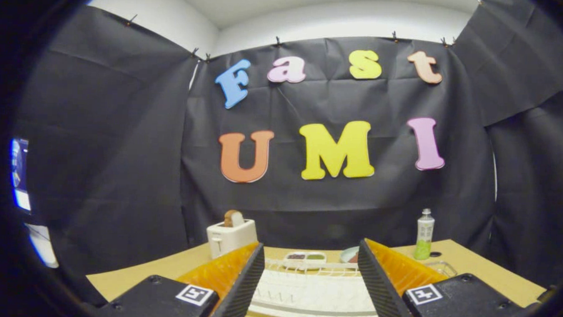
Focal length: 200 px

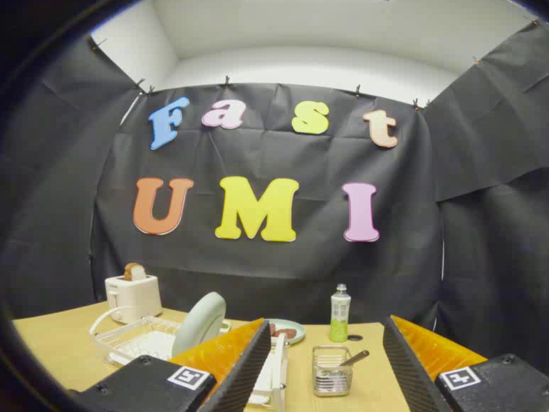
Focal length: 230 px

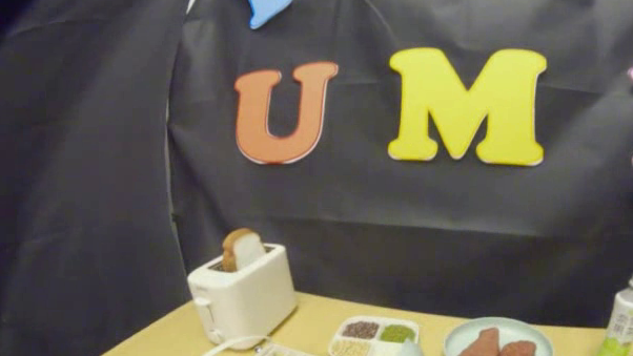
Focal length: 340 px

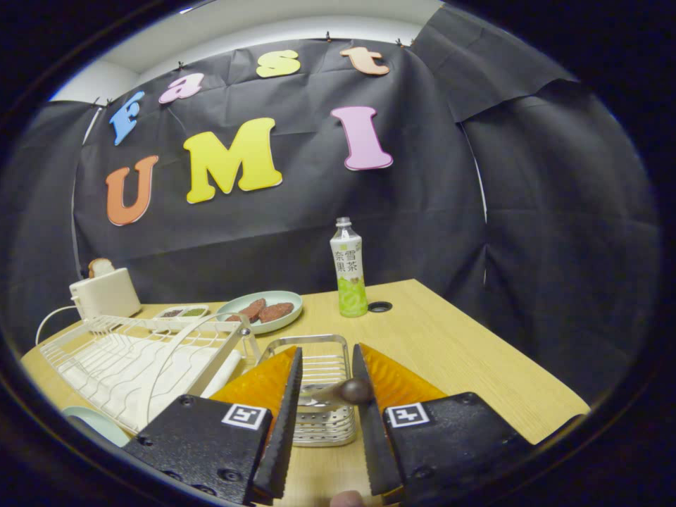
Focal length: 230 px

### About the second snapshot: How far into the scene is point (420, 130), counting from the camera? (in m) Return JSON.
{"result_m": 1.048}

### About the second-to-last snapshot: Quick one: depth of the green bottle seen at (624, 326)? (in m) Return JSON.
{"result_m": 0.293}

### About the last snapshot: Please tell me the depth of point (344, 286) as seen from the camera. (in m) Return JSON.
{"result_m": 0.419}

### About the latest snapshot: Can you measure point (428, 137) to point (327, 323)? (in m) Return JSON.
{"result_m": 0.778}

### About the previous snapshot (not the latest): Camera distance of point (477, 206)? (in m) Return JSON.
{"result_m": 0.678}

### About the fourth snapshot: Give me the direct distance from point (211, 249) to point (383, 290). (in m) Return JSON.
{"result_m": 0.557}

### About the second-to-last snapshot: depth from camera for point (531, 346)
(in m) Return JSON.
{"result_m": 0.427}

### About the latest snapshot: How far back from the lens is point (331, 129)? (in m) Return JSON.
{"result_m": 0.657}

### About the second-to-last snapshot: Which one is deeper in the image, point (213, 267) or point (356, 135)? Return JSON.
{"result": "point (356, 135)"}

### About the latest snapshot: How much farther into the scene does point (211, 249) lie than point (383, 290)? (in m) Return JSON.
{"result_m": 0.132}

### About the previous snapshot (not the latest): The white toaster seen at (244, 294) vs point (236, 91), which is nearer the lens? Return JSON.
{"result": "white toaster seen at (244, 294)"}

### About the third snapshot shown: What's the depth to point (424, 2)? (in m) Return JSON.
{"result_m": 0.711}

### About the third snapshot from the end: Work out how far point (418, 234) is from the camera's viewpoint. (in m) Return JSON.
{"result_m": 0.903}

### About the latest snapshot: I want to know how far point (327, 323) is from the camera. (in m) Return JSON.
{"result_m": 0.402}

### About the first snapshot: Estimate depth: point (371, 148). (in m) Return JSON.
{"result_m": 0.885}

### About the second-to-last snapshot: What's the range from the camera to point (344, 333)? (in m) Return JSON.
{"result_m": 0.591}

